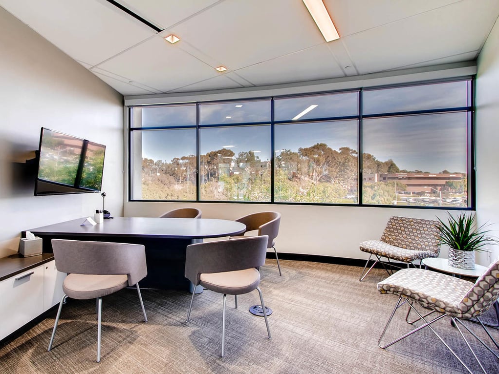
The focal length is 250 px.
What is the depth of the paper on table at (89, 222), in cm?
318.0
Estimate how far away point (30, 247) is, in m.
2.645
